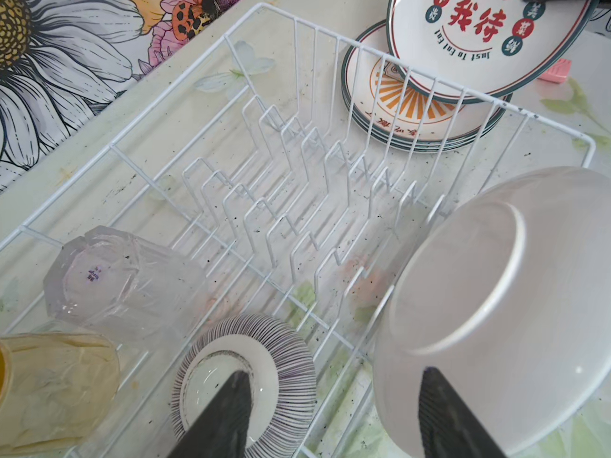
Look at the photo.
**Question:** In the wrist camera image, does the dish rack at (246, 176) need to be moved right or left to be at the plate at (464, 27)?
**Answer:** Right

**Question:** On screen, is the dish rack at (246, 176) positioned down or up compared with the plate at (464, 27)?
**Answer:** Down

